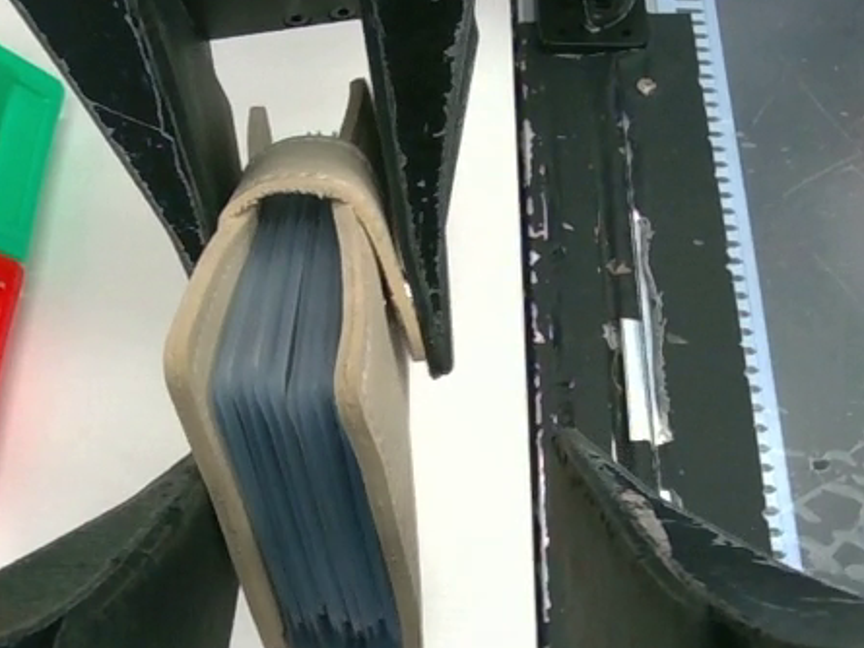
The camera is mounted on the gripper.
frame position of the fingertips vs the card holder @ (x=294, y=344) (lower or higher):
lower
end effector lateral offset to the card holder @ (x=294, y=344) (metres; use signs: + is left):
0.014
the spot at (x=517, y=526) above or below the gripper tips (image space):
below
